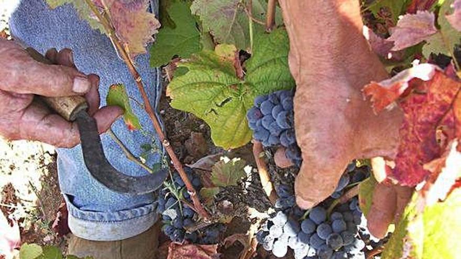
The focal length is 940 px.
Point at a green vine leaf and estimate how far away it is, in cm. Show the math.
Location: (229, 87)
Opposite edges: (187, 111), (288, 46)
Apparent size = sqrt((288 - 187)^2 + (111 - 46)^2) = 120 px
Physical size: about 16.1 cm
Distance from the camera = focal length * physical size / apparent size = 940 * 16.1 / 120 = 126.1 cm
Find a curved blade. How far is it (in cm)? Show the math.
Location: (107, 168)
Opposite edges: (76, 121), (146, 192)
Apparent size = sqrt((146 - 76)^2 + (192 - 121)^2) = 100 px
Physical size: about 13.4 cm
Distance from the camera = focal length * physical size / apparent size = 940 * 13.4 / 100 = 126.0 cm
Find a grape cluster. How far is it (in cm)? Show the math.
Location: (275, 122)
Opposite edges: (263, 95), (298, 166)
Apparent size = sqrt((298 - 263)^2 + (166 - 95)^2) = 79 px
Physical size: about 9.5 cm
Distance from the camera = focal length * physical size / apparent size = 940 * 9.5 / 79 = 113.0 cm
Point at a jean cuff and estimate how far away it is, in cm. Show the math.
Location: (110, 222)
Opposite edges: (67, 223), (156, 220)
Apparent size = sqrt((156 - 67)^2 + (223 - 220)^2) = 89 px
Physical size: about 16.6 cm
Distance from the camera = focal length * physical size / apparent size = 940 * 16.6 / 89 = 175.3 cm
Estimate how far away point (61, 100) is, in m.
1.27
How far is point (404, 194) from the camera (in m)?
0.96
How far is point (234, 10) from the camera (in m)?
1.26
